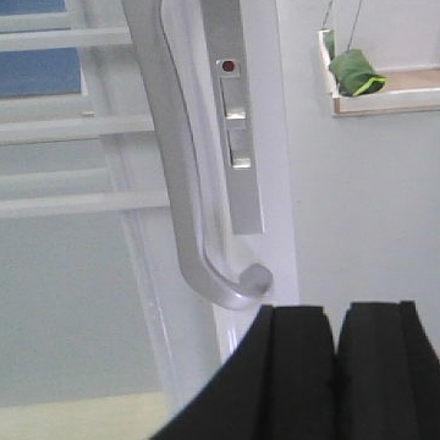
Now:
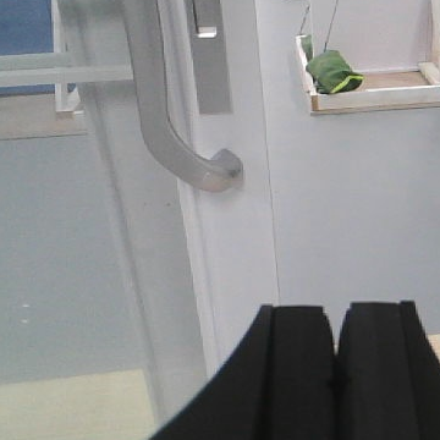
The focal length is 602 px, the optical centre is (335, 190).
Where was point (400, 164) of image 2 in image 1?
[422, 171]
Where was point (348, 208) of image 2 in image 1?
[370, 219]
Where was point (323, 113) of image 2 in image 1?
[345, 115]
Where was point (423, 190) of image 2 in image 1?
out of view
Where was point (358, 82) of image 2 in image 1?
[381, 84]
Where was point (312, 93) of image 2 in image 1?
[334, 95]
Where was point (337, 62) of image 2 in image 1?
[361, 64]
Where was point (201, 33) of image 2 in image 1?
[235, 164]
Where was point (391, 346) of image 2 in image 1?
on the gripper
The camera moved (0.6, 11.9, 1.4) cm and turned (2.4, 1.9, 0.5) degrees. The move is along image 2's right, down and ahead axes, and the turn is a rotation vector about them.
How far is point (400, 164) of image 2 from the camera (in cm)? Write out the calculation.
In image 1: (422, 171)
Lens distortion: small
Corrected for the turn = (422, 171) rotated by (-2.4, -1.9, -0.5) degrees = (402, 196)
Shift in y = 196 − 164 = 32 px
Pixels from centre = 196 − 190 = 6 px
Depth = (focal length × move down − pixels from centre × move ahead) / shift = (602 × 11.9 − 6 × 1.4) / 32 = (7163.8 − 8.4) / 32 = 7155.4 / 32 = 223.6 cm
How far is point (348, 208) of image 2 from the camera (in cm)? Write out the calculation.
In image 1: (370, 219)
Lens distortion: small
Corrected for the turn = (370, 219) rotated by (-2.4, -1.9, -0.5) degrees = (350, 244)
Shift in y = 244 − 208 = 36 px
Pixels from centre = 244 − 190 = 54 px
Depth = (focal length × move down − pixels from centre × move ahead) / shift = (602 × 11.9 − 54 × 1.4) / 36 = (7163.8 − 75.6) / 36 = 7088.2 / 36 = 196.9 cm
